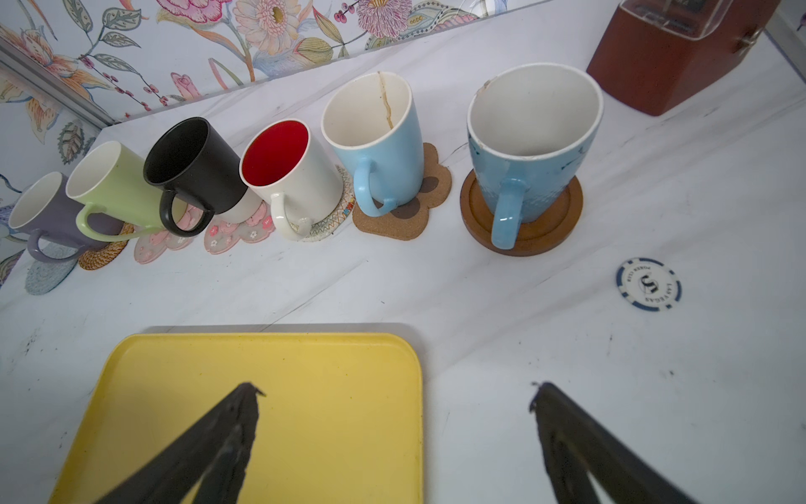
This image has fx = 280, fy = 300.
Question: How wide does the hand have to open to take the red-lined white cup at <300, 179>, in centimeters? Leave out the unit.
Answer: 7.7

Question: The light blue cup at <532, 174> vs the light green cup at <118, 187>, which is nearer the lens?
Answer: light blue cup

Question: What's the distance from my viewpoint to the coasters at <545, 231>, in centimeters? Leave out the unit.
Answer: 25.3

Question: The coasters at <545, 231> are how far from the black cup at <196, 166>, in centimeters? Leave out the unit.
Answer: 35.3

